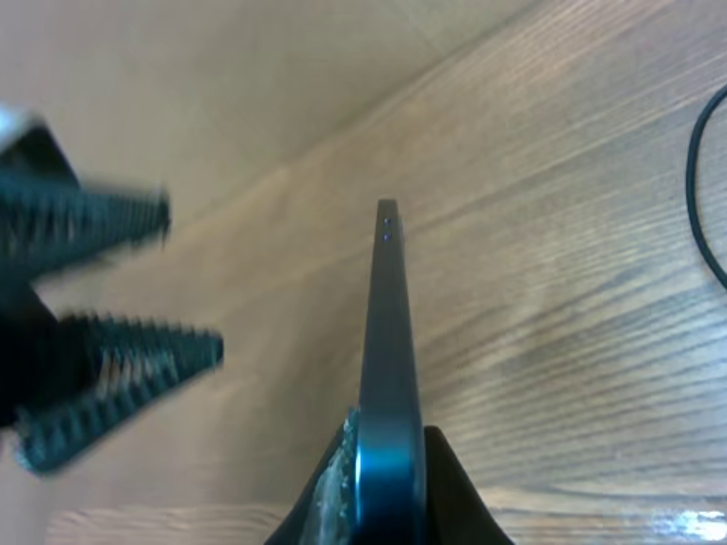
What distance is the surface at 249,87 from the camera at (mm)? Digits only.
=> 501
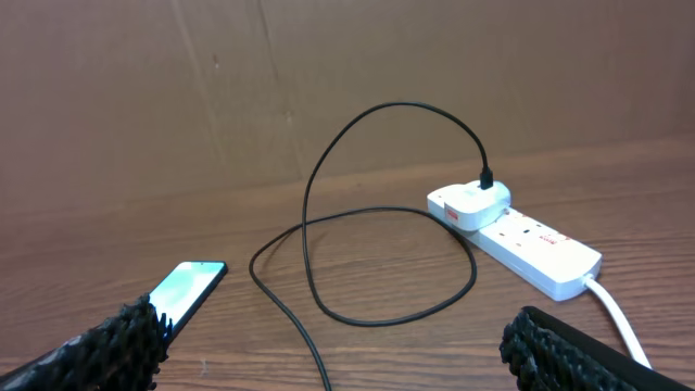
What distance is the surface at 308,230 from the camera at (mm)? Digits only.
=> 491
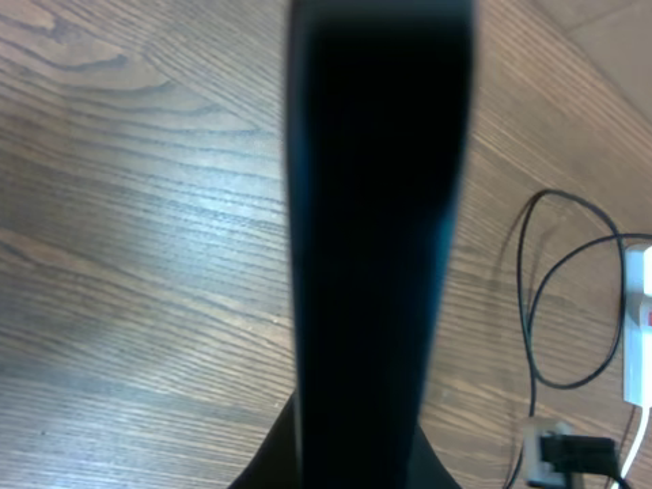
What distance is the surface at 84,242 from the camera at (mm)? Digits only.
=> 267
